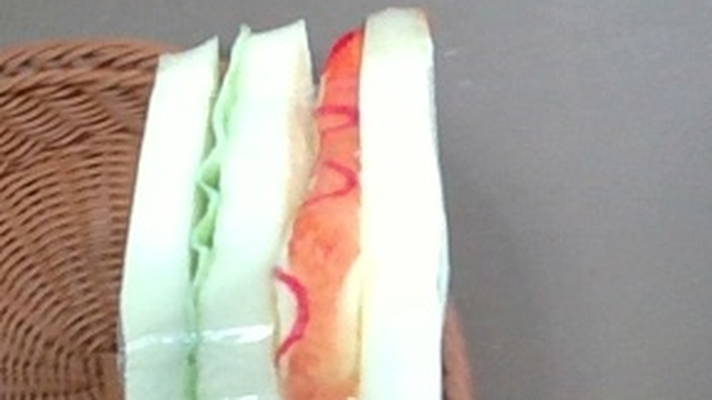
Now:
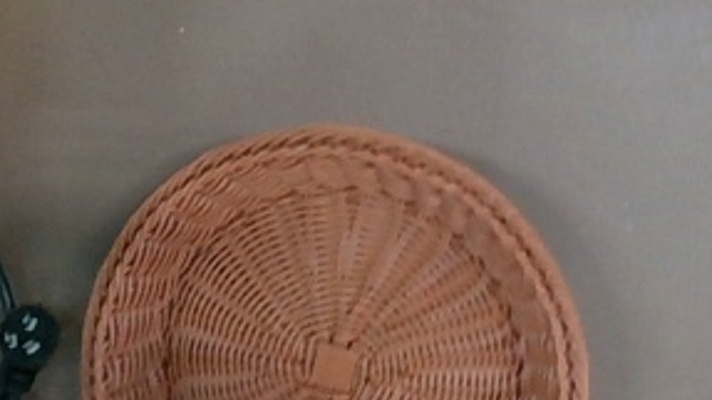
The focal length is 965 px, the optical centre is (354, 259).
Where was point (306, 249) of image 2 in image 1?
[51, 235]
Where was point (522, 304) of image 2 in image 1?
hidden
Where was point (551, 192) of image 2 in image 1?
hidden
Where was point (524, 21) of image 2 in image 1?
out of view
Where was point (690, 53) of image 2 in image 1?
out of view
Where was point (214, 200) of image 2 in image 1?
out of view
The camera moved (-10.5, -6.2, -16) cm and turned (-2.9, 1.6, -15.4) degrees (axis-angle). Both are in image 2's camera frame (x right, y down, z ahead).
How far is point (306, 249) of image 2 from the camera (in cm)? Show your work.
Match in image 1: (51, 235)
Lens distortion: small
With the camera's turn undone = (51, 235) rotated by (2.9, -1.6, 15.4) degrees = (44, 102)
Shift in x = 44 − 306 = -262 px
Pixels from centre = 44 − 354 = -310 px
Depth = (focal length × move right − pixels from centre × move ahead) ÷ shift = (965 × (-10.5) − (-310) × (-16)) ÷ (-262) = (-10132.5 − 4960) ÷ (-262) = -15092.5 ÷ (-262) = 57.6 cm
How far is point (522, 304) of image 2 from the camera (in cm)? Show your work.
Match in image 1: hidden, so can't triangulate
Depth ≈ 54.4 cm
